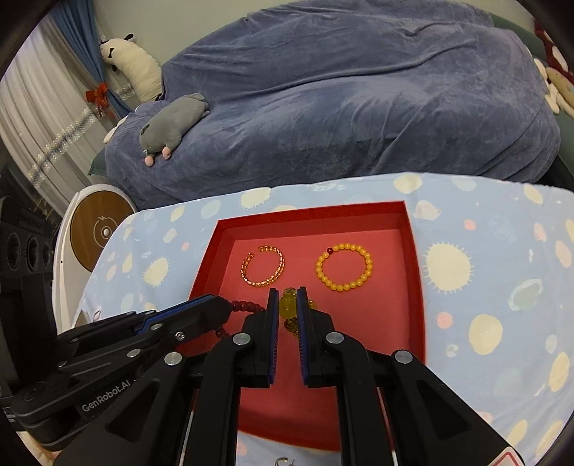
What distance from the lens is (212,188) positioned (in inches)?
35.19

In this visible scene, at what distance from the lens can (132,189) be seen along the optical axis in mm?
998

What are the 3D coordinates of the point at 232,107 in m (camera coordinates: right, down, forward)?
(-0.283, -0.682, 0.963)

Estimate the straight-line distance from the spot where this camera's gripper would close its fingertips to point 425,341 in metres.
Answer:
0.112

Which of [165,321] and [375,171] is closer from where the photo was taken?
[165,321]

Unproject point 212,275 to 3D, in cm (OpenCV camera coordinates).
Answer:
(-9.8, 4.5, 27.7)

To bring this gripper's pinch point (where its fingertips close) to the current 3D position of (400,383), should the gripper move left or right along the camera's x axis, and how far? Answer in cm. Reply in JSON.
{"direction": "right", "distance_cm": 3.5}

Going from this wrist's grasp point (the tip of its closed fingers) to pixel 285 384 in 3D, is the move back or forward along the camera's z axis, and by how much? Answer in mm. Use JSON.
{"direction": "forward", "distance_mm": 63}

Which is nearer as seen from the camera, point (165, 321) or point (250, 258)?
point (165, 321)

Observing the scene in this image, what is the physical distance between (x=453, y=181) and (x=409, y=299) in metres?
0.210

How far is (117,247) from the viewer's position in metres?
0.474

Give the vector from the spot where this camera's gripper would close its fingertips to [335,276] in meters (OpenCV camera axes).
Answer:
(0.053, 0.004, 0.117)

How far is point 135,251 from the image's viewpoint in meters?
0.421

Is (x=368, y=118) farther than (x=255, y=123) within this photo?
No

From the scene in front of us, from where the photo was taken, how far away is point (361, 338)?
0.646 feet

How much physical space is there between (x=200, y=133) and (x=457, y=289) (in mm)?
1015

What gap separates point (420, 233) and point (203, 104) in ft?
4.020

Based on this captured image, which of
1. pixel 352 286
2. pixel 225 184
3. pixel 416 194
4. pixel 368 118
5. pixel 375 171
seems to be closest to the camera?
pixel 352 286

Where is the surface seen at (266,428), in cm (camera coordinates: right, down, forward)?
(-2.2, 19.0, 16.5)

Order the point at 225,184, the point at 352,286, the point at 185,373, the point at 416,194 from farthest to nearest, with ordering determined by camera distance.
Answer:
the point at 225,184 > the point at 416,194 > the point at 352,286 > the point at 185,373

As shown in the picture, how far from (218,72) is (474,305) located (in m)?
1.403

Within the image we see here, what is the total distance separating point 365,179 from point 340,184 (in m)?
0.041

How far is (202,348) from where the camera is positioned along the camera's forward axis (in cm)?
23.4

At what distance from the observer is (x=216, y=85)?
1001 millimetres

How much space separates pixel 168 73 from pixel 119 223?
105.3cm

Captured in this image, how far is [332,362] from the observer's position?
71 mm

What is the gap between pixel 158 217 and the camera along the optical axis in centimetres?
47.1
